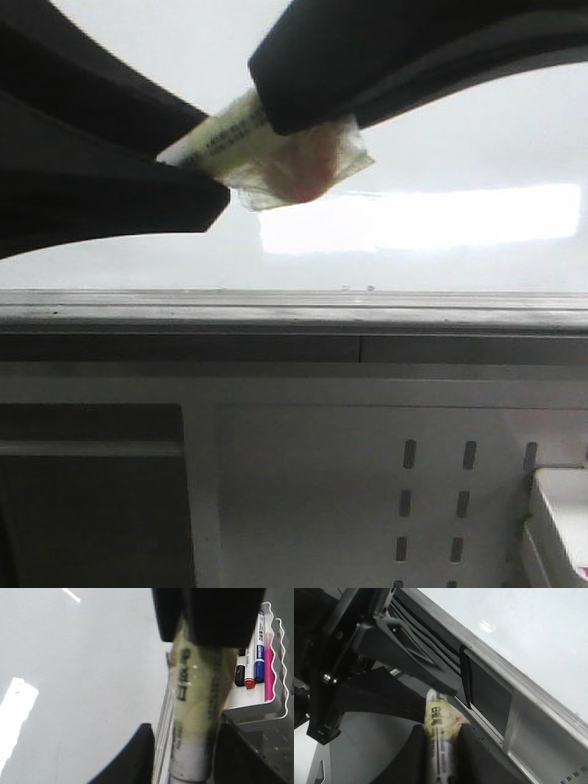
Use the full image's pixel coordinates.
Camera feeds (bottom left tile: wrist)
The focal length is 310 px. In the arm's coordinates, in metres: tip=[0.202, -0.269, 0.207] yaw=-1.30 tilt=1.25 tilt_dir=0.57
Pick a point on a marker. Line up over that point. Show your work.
Marker: pixel (195, 708)
Going straight down, the gripper lands at: (183, 746)
Gap right in the image ~ 0.015 m
Gap up in the image ~ 0.003 m
Image right, in the arm's axes = (cos(yaw), sin(yaw)) = (cos(-1.30), sin(-1.30)) = (0.267, -0.964)
Image up, in the arm's axes = (-sin(yaw), cos(yaw)) = (0.964, 0.267)
Move = gap right * image right + gap up * image up = 0.015 * (0.267, -0.964) + 0.003 * (0.964, 0.267) = (0.007, -0.014) m
New position = tip + move = (0.202, -0.269) + (0.007, -0.014) = (0.209, -0.283) m
Distance to move = sqrt(0.007**2 + (-0.014)**2) = 0.016 m
Lined up already (within 0.02 m)? 0.016 < 0.02, so yes
